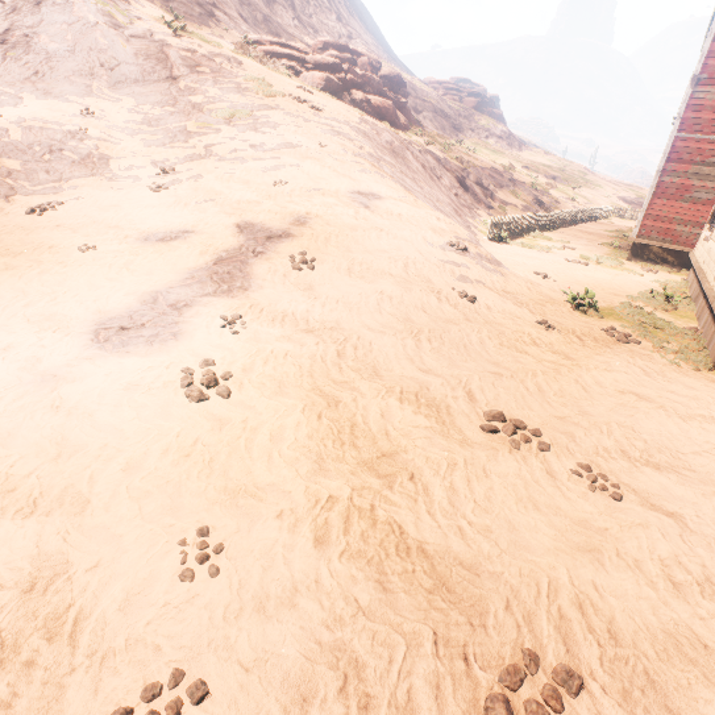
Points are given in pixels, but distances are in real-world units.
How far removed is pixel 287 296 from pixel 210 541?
4.89m

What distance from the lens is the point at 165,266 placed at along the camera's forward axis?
8223mm

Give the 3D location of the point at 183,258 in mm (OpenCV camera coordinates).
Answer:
(-3562, -2050, 8551)

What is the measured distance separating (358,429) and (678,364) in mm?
7149

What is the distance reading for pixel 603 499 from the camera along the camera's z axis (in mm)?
4636

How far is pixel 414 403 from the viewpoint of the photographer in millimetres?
5584

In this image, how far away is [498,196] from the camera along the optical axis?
28.9 m

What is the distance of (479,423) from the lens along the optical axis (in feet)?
17.8

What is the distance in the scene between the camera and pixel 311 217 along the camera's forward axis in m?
10.6

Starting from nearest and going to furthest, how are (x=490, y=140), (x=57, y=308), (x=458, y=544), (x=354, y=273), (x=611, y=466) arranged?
(x=458, y=544), (x=611, y=466), (x=57, y=308), (x=354, y=273), (x=490, y=140)

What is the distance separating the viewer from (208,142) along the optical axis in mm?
13611

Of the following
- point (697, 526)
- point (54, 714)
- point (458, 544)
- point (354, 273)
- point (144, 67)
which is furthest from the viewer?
point (144, 67)

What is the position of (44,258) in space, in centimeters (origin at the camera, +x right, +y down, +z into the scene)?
(-619, -198, 827)

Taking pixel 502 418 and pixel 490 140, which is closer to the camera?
pixel 502 418

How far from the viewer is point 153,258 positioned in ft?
27.7

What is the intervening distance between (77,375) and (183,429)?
1805 millimetres

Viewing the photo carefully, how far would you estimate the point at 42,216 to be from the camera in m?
10.2

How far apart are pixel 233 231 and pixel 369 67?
2903cm

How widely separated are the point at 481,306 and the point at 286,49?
86.0 feet

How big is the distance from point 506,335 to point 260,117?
12.6 m

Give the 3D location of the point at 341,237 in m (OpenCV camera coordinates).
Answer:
(-0.38, -2.93, 10.02)

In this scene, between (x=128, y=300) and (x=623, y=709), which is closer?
(x=623, y=709)
